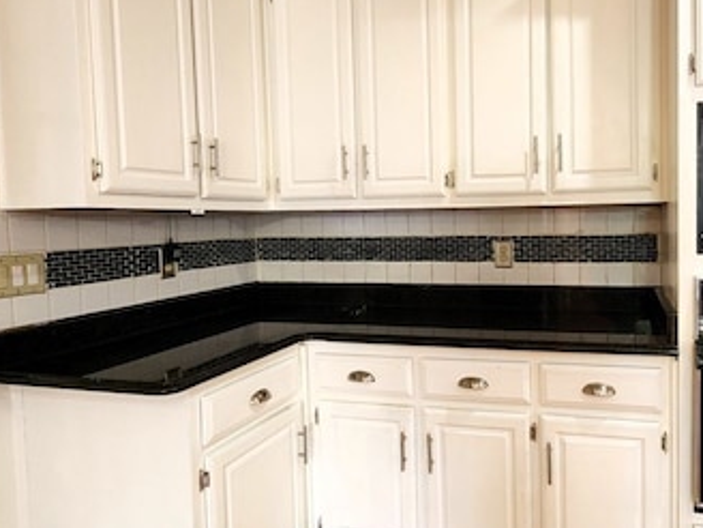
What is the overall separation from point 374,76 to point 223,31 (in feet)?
1.87

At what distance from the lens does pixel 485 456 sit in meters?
1.96

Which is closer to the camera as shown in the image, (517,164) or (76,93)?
(76,93)

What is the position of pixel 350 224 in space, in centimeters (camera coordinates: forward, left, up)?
(285, -2, 19)

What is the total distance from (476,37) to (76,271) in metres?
1.63

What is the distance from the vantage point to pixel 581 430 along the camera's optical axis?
180 centimetres

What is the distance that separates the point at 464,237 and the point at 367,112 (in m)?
0.69

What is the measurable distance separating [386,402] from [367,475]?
290 mm

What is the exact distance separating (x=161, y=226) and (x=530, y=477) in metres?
1.75

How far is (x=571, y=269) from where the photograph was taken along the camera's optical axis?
94.0 inches

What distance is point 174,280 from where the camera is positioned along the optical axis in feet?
8.64

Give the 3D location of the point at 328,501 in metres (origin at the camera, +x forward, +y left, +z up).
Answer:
(2.26, 0.06, -0.88)

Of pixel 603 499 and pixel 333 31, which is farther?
pixel 333 31

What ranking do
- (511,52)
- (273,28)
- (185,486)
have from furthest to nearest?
(273,28), (511,52), (185,486)

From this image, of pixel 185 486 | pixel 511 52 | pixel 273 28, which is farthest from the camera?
pixel 273 28

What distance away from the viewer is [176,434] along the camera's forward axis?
5.58ft

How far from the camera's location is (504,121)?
6.98 ft

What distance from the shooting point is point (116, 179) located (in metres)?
1.89

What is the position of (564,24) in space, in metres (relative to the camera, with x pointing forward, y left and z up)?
(1.99, -0.78, 0.87)

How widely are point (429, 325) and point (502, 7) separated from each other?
1.22 meters

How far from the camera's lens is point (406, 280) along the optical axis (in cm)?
273

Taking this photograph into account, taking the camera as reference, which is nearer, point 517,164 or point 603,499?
point 603,499

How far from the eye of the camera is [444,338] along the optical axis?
6.52 ft
